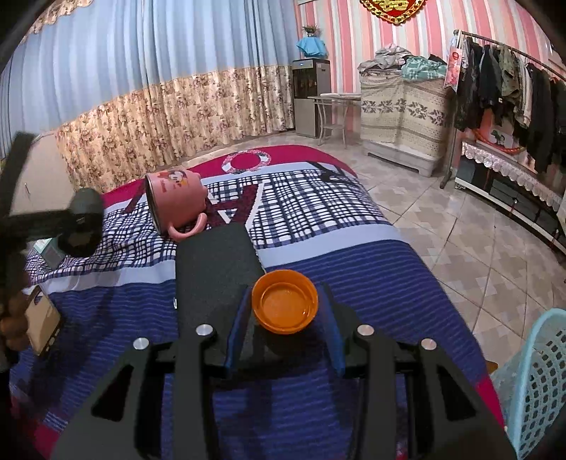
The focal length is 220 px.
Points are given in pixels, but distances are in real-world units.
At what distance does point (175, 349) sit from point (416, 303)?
173 mm

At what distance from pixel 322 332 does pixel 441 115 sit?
1.813 meters

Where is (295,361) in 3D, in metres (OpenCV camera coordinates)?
(0.008, 0.088, 0.130)

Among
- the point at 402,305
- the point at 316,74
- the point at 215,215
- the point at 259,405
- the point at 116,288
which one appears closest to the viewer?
the point at 259,405

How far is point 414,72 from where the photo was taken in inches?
41.62

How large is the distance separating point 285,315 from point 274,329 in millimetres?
11

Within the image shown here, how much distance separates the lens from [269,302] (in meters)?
0.124

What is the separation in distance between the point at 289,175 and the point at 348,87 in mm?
2468

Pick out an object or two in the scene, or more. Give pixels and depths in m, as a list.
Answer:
- pink mug (177, 201): 0.221 m
- orange lid (285, 301): 0.125 m

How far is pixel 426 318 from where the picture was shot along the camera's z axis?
138 millimetres

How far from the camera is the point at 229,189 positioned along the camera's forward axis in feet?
1.000

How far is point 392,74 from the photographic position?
1.218 metres

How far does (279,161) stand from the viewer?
13.68 inches

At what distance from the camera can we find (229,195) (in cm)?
30.0

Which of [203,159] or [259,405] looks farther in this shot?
[203,159]

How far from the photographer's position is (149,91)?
148.6 centimetres

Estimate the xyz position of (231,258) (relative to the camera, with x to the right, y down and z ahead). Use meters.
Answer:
(-0.046, 0.023, 0.187)

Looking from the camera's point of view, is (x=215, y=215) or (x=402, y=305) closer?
(x=402, y=305)
